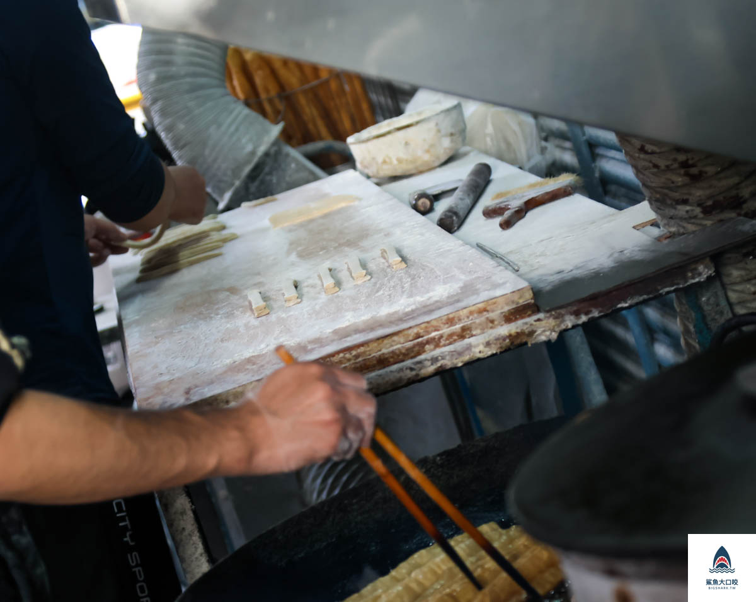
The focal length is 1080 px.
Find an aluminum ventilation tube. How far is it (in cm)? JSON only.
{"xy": [200, 110], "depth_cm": 263.9}
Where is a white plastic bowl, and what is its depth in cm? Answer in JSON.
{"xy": [409, 141], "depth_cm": 220.8}
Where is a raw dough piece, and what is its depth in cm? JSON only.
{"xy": [311, 210], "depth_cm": 210.4}
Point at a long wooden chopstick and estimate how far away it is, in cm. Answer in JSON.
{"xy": [432, 496], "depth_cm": 129.8}
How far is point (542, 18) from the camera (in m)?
1.162
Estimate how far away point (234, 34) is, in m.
1.239
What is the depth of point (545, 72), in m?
1.180
